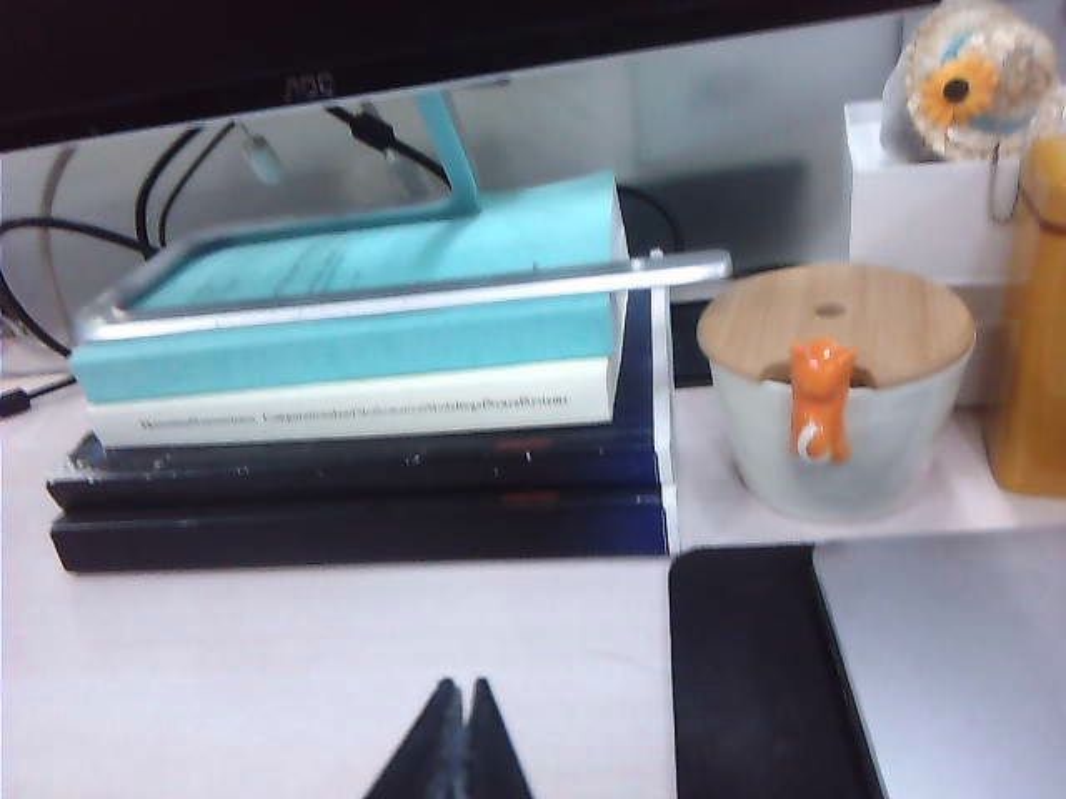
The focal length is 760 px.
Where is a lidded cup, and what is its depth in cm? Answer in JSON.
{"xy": [831, 400], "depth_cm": 26.4}
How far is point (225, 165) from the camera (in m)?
0.516
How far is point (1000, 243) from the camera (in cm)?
32.9
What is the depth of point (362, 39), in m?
0.330
